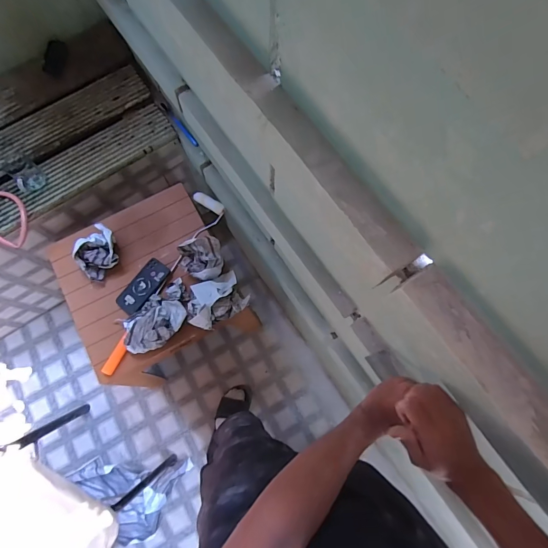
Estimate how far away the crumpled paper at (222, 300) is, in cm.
96.3
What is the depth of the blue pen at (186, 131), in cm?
105.4
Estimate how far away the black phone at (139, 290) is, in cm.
101.9
